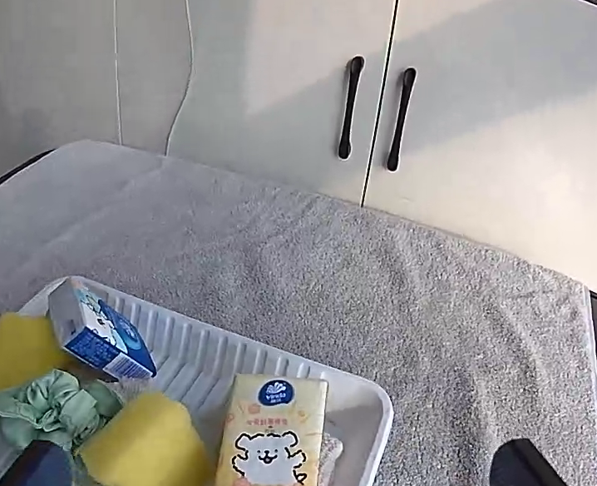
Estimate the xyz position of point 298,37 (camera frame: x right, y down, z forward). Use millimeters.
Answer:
(1, -250, 582)

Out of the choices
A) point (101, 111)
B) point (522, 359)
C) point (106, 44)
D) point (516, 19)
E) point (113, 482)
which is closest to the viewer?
point (113, 482)

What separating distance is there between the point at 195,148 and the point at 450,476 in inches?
22.02

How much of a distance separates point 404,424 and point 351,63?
41.7 cm

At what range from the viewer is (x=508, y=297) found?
46.4cm

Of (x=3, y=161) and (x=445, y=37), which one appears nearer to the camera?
(x=445, y=37)

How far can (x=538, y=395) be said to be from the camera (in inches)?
14.22

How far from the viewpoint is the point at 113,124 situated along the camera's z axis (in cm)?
73.9

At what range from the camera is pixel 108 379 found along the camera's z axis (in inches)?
12.09

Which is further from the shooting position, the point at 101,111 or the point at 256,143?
the point at 101,111

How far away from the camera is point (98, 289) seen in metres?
0.374

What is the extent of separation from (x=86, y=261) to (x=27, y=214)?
0.417ft

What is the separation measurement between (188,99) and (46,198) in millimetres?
245

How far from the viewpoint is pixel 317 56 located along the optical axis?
0.587 metres

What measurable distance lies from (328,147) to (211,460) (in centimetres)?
45.5

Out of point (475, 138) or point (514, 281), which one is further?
point (475, 138)

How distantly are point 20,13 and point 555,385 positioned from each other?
0.890 metres

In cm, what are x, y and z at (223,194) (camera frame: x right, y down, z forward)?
(-8.4, -5.6, 57.0)

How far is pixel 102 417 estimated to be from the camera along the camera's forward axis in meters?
0.264

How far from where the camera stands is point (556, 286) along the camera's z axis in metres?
0.491

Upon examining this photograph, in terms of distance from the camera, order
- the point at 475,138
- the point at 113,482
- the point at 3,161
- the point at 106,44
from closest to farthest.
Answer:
the point at 113,482
the point at 475,138
the point at 106,44
the point at 3,161

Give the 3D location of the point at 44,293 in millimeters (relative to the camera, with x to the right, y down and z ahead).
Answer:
(-196, 36, 359)

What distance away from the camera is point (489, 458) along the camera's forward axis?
11.99 inches
